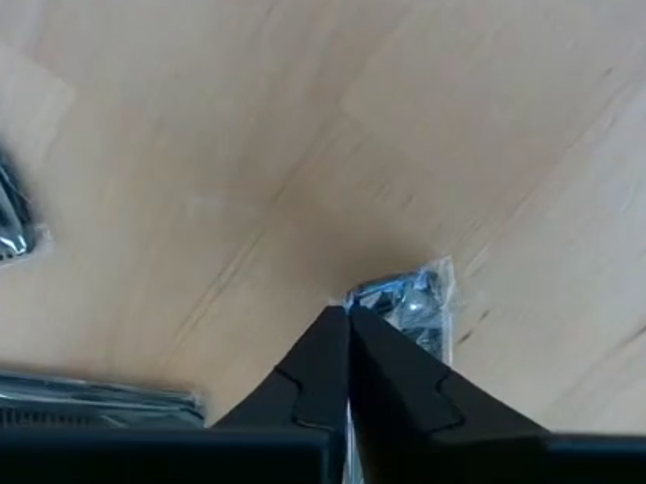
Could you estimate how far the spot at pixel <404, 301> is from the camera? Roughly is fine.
12 cm
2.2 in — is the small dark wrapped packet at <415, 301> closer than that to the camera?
no
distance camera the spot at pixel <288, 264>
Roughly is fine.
12 cm
